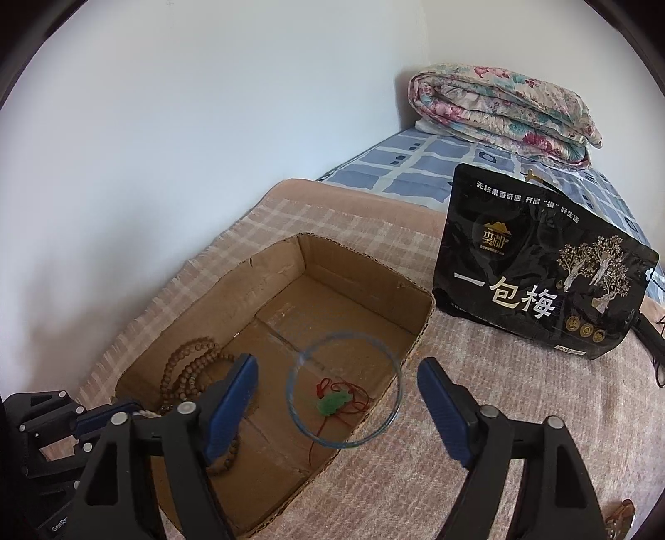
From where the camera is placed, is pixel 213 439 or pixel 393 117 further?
pixel 393 117

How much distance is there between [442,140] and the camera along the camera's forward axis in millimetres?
704

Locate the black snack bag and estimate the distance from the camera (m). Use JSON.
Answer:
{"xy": [540, 269], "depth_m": 0.169}

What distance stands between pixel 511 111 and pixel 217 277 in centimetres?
97.6

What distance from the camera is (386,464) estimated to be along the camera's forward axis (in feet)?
0.53

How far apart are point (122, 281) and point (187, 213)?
0.14m

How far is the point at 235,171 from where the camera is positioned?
38.1cm

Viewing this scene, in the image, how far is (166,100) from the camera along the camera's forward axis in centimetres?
22.0

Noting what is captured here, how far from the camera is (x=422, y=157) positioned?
60.5 cm

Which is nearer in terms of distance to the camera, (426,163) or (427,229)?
(427,229)

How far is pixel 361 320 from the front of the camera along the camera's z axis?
0.25m

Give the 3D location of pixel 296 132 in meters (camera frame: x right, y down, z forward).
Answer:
(-0.080, -0.322, 0.452)

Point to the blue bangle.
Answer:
(344, 388)

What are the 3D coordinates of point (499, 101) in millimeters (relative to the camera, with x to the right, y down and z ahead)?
(553, -630, 549)

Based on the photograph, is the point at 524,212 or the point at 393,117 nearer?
the point at 524,212

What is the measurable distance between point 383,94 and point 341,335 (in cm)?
81.0

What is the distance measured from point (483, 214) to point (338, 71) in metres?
0.56

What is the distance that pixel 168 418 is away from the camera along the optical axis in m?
0.06

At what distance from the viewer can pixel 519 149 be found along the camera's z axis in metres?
0.62

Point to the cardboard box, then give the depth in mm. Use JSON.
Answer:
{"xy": [366, 265], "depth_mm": 229}
